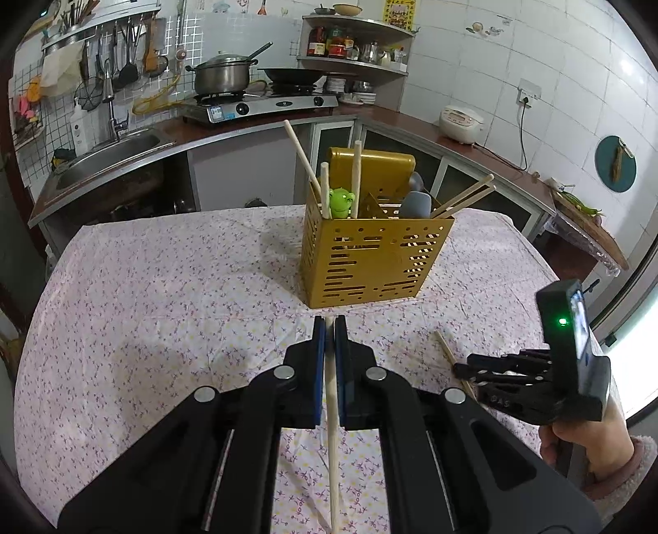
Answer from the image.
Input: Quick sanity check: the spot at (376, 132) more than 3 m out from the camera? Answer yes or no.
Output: No
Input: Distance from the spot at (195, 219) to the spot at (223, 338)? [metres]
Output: approx 0.239 m
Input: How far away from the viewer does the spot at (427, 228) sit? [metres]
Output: 0.250 m, roughly.
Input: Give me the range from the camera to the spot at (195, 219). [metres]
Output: It's about 0.390 m away.
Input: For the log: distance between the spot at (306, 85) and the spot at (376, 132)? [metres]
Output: ~0.439 m
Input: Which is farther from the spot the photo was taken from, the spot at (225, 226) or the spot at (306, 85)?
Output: The spot at (306, 85), by depth.
